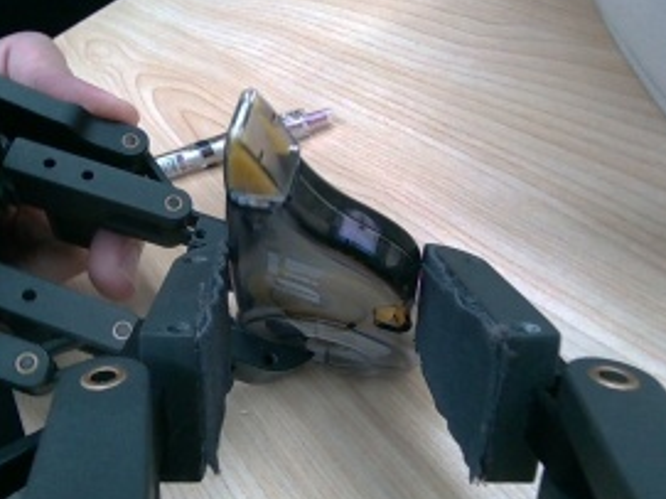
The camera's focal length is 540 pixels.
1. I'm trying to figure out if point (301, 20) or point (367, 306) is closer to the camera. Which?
Point (367, 306) is in front.
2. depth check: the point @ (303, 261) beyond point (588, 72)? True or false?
false
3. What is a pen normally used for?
Writing or drawing.
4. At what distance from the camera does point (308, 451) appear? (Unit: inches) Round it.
Around 6 inches.
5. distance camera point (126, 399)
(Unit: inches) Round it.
Depth: 2 inches.
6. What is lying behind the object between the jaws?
It is a pen with a patterned barrel.
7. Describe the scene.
A gripper's dark jaws are on either side of a shiny, curved, translucent brownish object above a light wood-grain surface. A pen lies on the surface behind it. Part of a person's hand is visible at the left.
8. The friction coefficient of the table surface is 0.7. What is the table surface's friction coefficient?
It is 0.7.
